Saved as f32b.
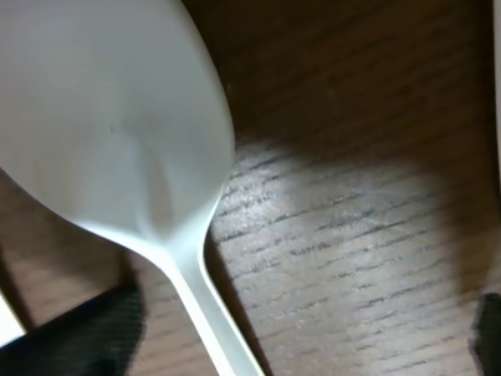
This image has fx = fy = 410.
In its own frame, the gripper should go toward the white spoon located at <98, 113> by 33 mm to the left and 53 mm up.
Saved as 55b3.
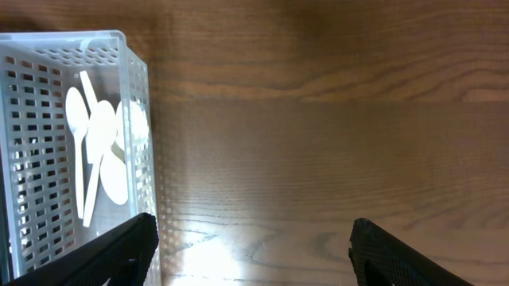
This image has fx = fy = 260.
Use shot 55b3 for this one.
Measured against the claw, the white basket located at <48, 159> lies left.
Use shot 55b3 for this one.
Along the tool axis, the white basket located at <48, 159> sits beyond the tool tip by 188 mm.
